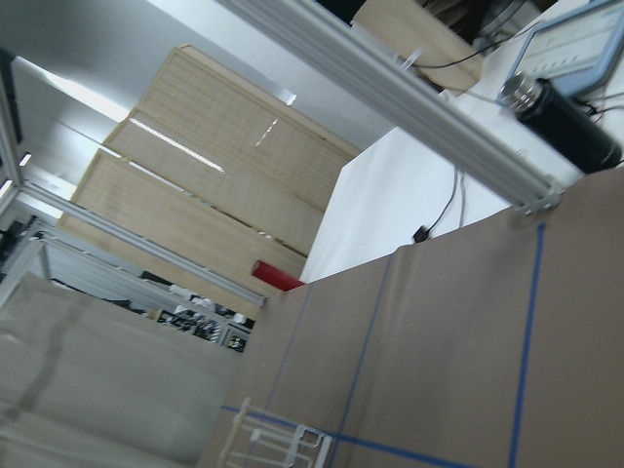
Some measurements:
Pixel <136, 158> is at a depth of 2.0m.
The distance of pixel <75, 310> from pixel <227, 142> is about 1.0m.
Comparing how far pixel <227, 142> and pixel <390, 263> are from the camera, the farther is pixel <227, 142>.
The depth of pixel <447, 220> is 1.1m.
The direct distance between pixel <200, 230> and pixel <447, 220> works out to 1.3m.
The z-distance from the camera to pixel <75, 310> is 1.9m.
Pixel <475, 151> sits 0.6m from the camera.
The direct distance between pixel <136, 158> and pixel <475, 151> works out to 1.7m.
